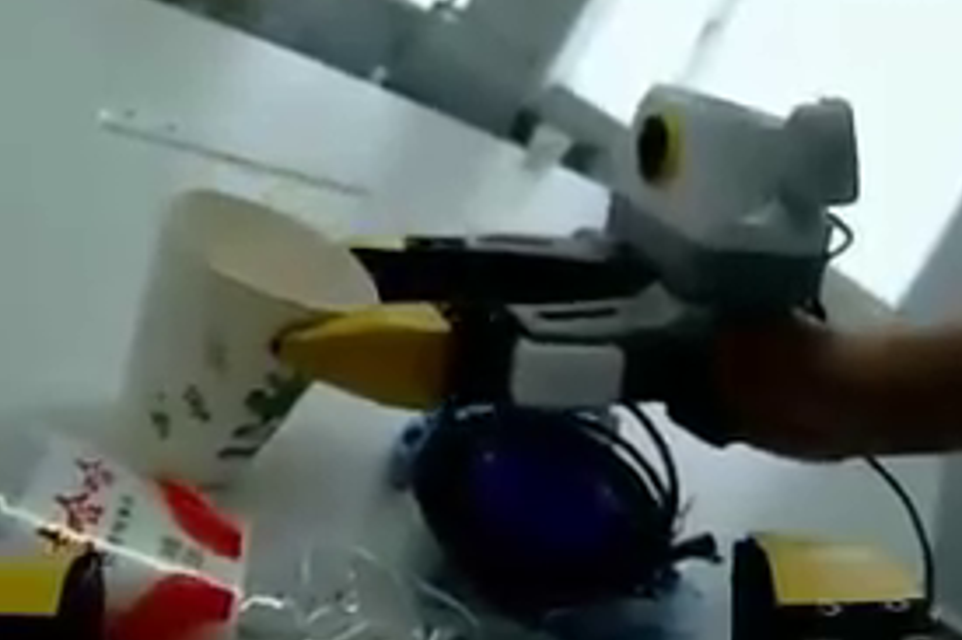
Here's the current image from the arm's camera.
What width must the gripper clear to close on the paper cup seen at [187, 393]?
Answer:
About 5.8 centimetres.
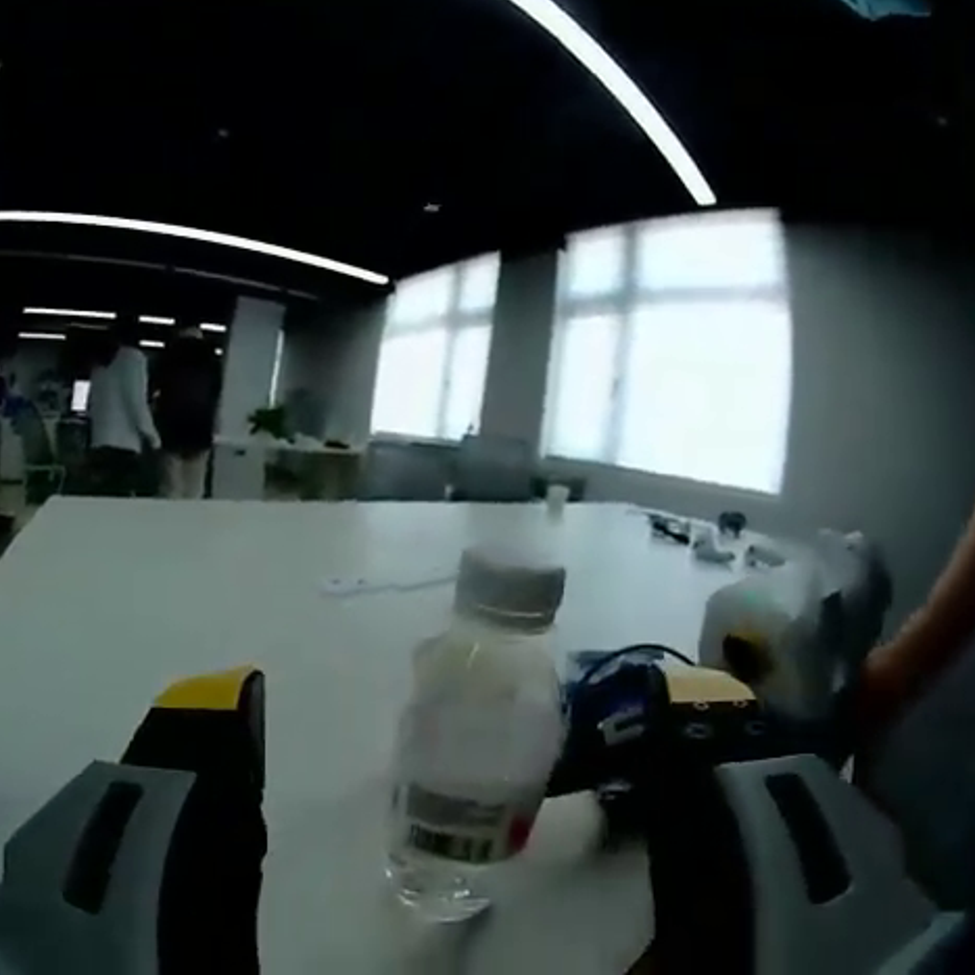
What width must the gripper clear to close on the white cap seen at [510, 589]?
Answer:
About 2.1 centimetres.
